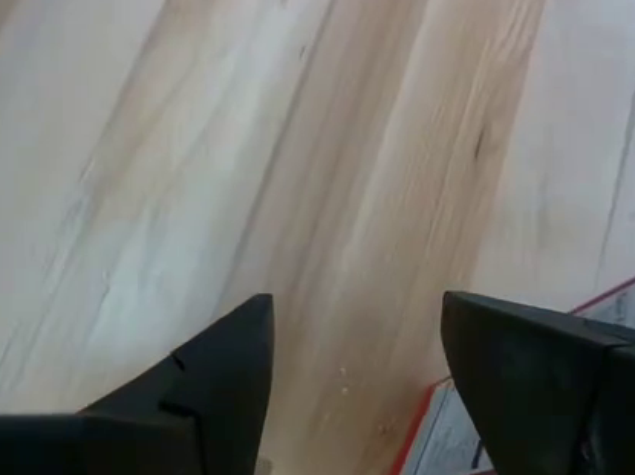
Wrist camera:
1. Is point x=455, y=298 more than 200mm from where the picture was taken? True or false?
False.
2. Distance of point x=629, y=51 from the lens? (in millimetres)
The depth is 196mm.
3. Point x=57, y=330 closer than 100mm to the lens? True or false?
False.
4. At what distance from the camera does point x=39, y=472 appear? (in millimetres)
About 36mm.
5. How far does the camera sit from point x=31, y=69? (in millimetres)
Its depth is about 160mm.
